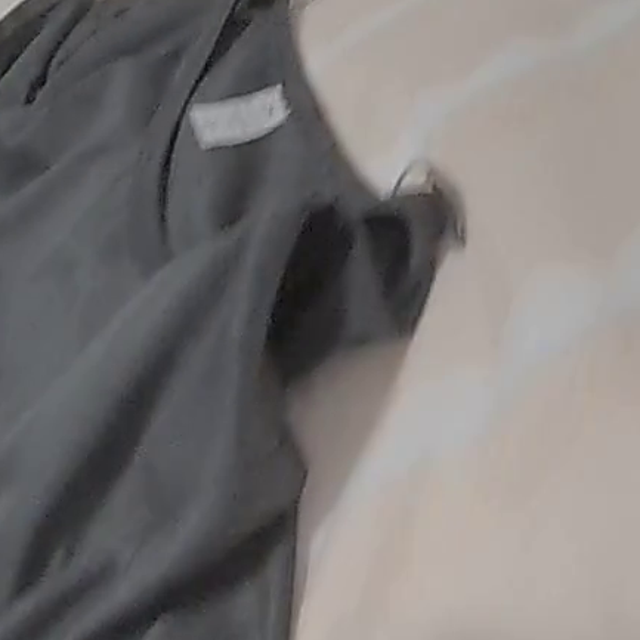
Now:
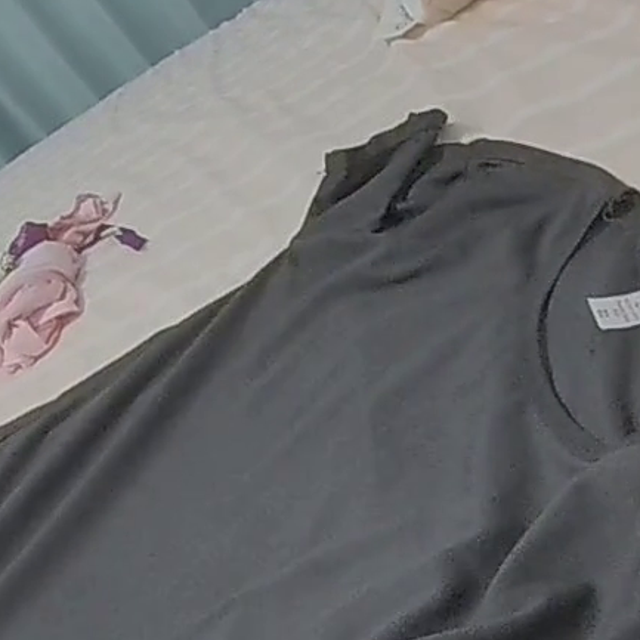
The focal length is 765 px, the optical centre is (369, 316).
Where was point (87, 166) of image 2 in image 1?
out of view
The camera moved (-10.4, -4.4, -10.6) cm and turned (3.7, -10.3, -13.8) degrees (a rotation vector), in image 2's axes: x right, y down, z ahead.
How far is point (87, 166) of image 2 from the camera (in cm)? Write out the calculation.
In image 1: out of view, so can't triangulate
Depth ≈ 116.6 cm
